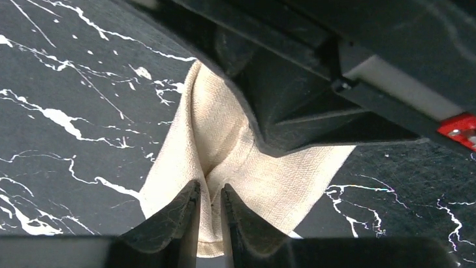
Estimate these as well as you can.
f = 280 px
Distance from the fingertips to the cloth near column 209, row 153: 1.8 cm.
